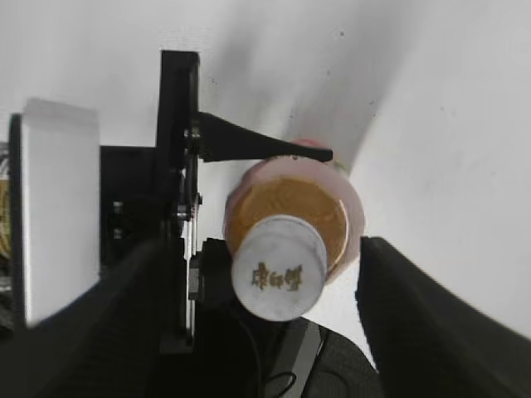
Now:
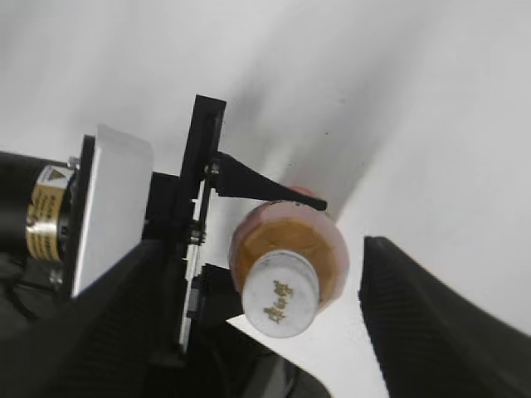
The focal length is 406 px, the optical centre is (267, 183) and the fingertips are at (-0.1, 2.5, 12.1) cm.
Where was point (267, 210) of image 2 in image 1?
[260, 170]
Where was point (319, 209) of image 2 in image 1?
[322, 160]
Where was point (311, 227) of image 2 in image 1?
[313, 183]
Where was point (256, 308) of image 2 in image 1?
[250, 292]
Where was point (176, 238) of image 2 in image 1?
[160, 216]
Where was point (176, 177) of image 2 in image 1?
[148, 148]
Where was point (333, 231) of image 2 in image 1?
[341, 184]
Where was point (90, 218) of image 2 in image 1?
[29, 215]
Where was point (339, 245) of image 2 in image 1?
[350, 198]
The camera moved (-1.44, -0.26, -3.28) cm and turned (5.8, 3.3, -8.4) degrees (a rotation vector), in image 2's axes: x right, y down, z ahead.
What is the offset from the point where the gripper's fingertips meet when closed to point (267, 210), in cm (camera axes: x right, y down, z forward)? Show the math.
Match in image 1: (260, 170)
Lens distortion: small
With the camera's turn undone = (260, 170) rotated by (-5.8, -3.3, 8.4) degrees = (236, 208)
Shift in x = 236 - 267 = -31 px
Pixels from centre = 236 - 267 = -31 px
Depth = (focal length · move right - pixels from centre · move ahead) / shift = (406 · (-1.44) - (-31) · (-3.28)) / (-31) = (-584.64 - 101.68) / (-31) = -686.32 / (-31) = 22.1 cm
Right of the camera = (x - centre x) · depth / focal length = (267 - 267) · 22.1 / 406 = 0.0 cm
Down from the camera = (y - centre y) · depth / focal length = (210 - 183) · 22.1 / 406 = 1.5 cm
Offset = (right, down, depth) - fingertips = (0.0, 1.5, 22.1) - (-0.1, 2.5, 12.1) = (0.1, -1.0, 10.0) cm
Between the fingers? no
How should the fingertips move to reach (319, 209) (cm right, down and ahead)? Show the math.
Match in image 1: (322, 160)
Lens distortion: small
With the camera's turn undone = (322, 160) rotated by (-5.8, -3.3, 8.4) degrees = (298, 208)
Shift in x = 298 - 319 = -21 px
Pixels from centre = 298 - 267 = 31 px
Depth = (focal length · move right - pixels from centre · move ahead) / shift = (406 · (-1.44) - 31 · (-3.28)) / (-21) = (-584.64 - (-101.68)) / (-21) = -482.96 / (-21) = 23.0 cm
Right of the camera = (x - centre x) · depth / focal length = (319 - 267) · 23.0 / 406 = 2.9 cm
Down from the camera = (y - centre y) · depth / focal length = (209 - 183) · 23.0 / 406 = 1.5 cm
Offset = (right, down, depth) - fingertips = (2.9, 1.5, 23.0) - (-0.1, 2.5, 12.1) = (3.0, -1.0, 10.9) cm
Between the fingers? no
